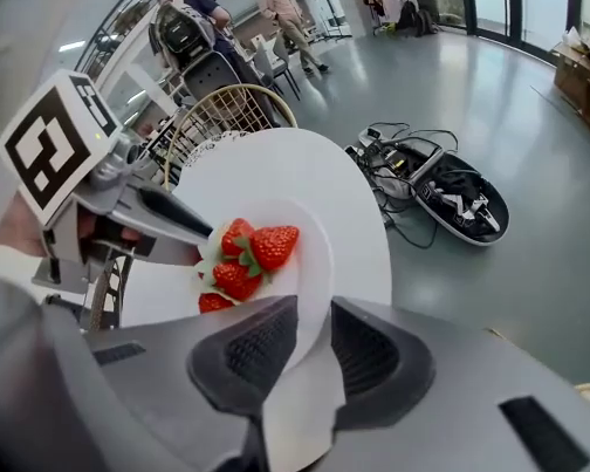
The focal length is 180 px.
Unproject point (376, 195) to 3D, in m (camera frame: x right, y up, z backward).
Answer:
(0.406, 0.201, -0.808)

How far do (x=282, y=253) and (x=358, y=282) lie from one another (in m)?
0.064

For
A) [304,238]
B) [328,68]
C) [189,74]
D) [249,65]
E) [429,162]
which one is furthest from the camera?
[328,68]

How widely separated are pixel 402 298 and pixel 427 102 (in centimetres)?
139.3

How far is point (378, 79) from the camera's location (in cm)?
127.4

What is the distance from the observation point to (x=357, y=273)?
0.129 metres

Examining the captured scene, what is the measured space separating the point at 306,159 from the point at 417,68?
2.220m

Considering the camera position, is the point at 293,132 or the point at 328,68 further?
the point at 328,68

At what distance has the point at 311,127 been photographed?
1.366 metres

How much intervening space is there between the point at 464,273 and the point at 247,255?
30.45 inches

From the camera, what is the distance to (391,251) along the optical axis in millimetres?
683

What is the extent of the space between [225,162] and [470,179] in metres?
0.823

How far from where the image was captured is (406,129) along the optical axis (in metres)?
0.888

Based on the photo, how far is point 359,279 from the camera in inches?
4.97

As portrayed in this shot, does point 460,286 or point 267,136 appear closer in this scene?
point 267,136

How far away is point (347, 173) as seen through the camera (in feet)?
0.515

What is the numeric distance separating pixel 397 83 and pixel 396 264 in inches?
65.95

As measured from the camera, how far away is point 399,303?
23.45 inches

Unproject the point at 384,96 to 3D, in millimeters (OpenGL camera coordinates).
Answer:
(751, 1189, -1121)

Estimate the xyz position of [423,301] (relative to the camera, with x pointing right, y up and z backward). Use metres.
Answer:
(0.471, -0.260, -0.552)

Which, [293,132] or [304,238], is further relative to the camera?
[293,132]

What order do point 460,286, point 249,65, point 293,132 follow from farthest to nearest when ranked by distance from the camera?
point 249,65 > point 460,286 > point 293,132

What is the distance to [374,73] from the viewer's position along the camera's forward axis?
135.4cm
